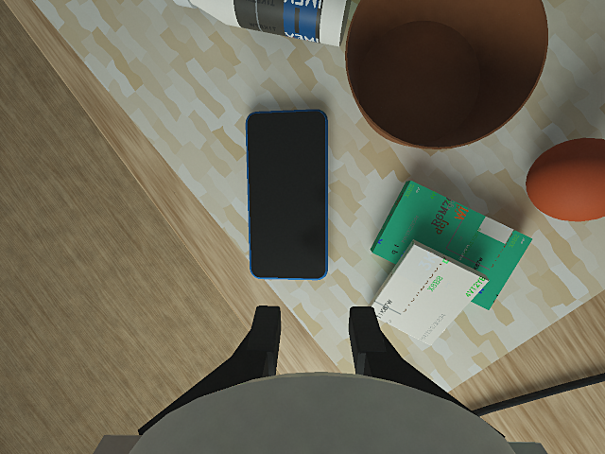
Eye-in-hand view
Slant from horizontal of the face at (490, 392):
0 deg
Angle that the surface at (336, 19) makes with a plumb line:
47 deg
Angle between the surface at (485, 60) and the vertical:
13 deg
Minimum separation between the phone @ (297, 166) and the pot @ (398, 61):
25 mm
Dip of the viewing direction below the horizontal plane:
82 deg
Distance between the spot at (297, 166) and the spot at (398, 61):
114 mm
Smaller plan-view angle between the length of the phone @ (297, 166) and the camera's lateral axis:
89 deg
